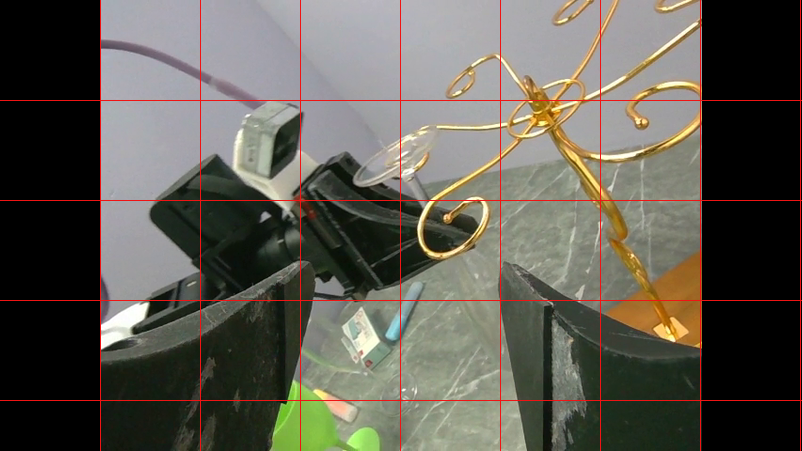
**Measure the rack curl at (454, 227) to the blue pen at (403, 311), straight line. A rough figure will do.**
They're about 451 mm apart.

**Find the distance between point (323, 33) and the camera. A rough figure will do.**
Point (323, 33) sits about 810 mm away.

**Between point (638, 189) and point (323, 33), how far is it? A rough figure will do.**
Looks like 642 mm.

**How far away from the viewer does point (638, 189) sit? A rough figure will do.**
It's 586 mm away.

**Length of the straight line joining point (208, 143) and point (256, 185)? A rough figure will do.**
approx 540 mm

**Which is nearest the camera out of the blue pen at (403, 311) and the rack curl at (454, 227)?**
The rack curl is the nearer one.

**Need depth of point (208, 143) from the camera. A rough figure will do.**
About 748 mm from the camera.

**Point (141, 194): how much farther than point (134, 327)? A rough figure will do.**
362 mm behind.

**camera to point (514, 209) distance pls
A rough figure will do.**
It's about 736 mm away.

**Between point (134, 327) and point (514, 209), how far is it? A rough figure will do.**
It comes to 594 mm.

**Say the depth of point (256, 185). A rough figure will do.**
Estimated at 284 mm.

